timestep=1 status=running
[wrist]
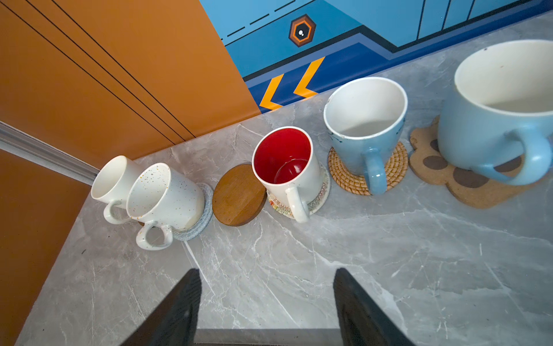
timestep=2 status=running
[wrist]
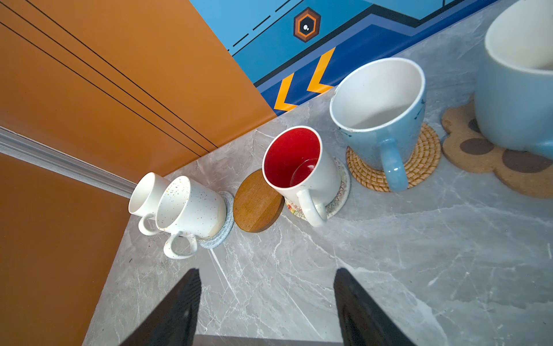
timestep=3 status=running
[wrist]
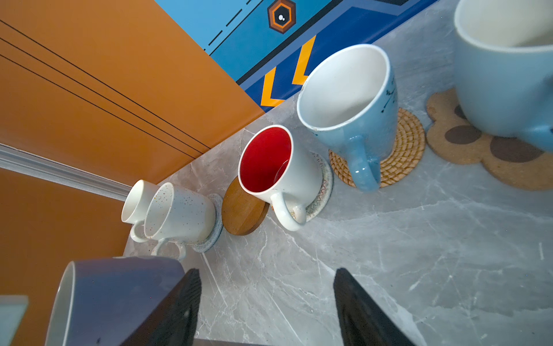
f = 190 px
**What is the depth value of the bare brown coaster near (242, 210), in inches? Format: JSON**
{"answer_in": 13.1}

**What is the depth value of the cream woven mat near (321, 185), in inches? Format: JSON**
{"answer_in": 10.3}

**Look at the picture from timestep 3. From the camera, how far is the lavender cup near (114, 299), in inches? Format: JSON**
{"answer_in": 5.8}

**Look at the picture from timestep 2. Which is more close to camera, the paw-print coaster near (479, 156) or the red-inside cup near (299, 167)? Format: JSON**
{"answer": "paw-print coaster"}

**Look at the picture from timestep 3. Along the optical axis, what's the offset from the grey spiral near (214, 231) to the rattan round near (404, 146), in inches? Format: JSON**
{"answer_in": -5.8}

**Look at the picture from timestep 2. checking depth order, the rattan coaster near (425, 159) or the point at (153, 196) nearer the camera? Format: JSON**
{"answer": "rattan coaster near (425, 159)"}

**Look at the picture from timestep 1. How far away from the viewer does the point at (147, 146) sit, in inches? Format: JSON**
{"answer_in": 22.2}

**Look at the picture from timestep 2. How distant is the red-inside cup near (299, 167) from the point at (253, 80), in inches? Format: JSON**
{"answer_in": 8.1}

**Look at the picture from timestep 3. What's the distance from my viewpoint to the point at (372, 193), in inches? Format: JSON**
{"answer_in": 8.8}

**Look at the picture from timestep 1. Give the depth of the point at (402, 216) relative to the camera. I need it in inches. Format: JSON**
{"answer_in": 9.5}

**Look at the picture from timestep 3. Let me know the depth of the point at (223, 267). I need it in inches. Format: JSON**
{"answer_in": 12.8}

